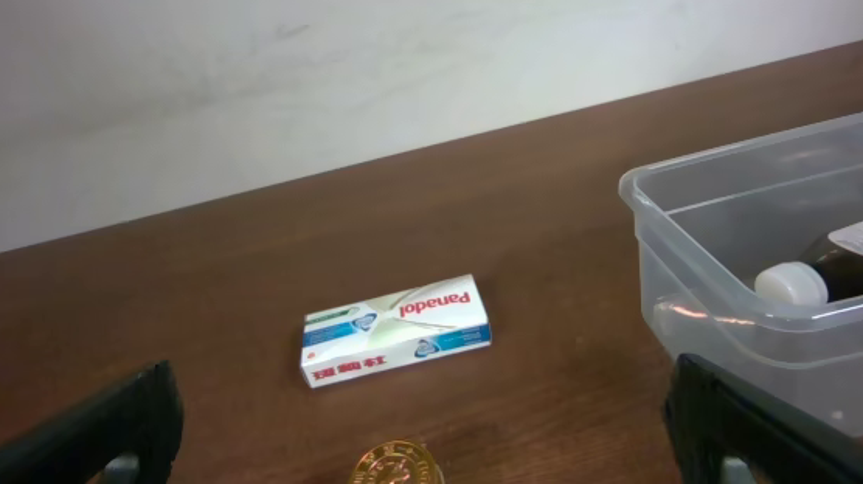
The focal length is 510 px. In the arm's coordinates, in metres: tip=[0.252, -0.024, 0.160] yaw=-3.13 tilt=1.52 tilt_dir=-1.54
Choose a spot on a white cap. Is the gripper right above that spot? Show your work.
White cap: at (787, 283)
Where the gripper would land: below the picture
Offset right in the picture: about 0.179 m
Offset up in the picture: about 0.158 m
Picture right, in the arm's axes = (cos(yaw), sin(yaw)) = (cos(-3.13), sin(-3.13)) = (-1.000, -0.012)
Picture up, in the arm's axes = (-sin(yaw), cos(yaw)) = (0.012, -1.000)
Move = offset right * picture right + offset up * picture up = 0.179 * (-1.000, -0.012) + 0.158 * (0.012, -1.000) = (-0.177, -0.160) m
Target = tip + move = (0.252, -0.024) + (-0.177, -0.160) = (0.075, -0.184) m
Length of the move = sqrt((-0.177)^2 + (-0.160)^2) = 0.239 m
Lined up (within 0.02 m)? 0.239 >= 0.02, so no
